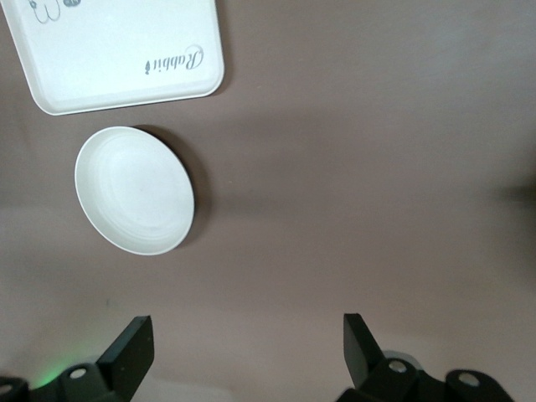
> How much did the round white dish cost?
Can't tell from the photo
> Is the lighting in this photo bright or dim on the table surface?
The lighting is fairly dim, with soft shadows on the table.
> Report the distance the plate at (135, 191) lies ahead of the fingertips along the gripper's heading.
approximately 13.5 in
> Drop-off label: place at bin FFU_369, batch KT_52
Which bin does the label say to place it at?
The label says to place it at bin FFU_369.
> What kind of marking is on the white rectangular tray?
Printed lettering and a line drawing
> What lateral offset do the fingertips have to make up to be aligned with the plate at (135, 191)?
7.6 in to the left
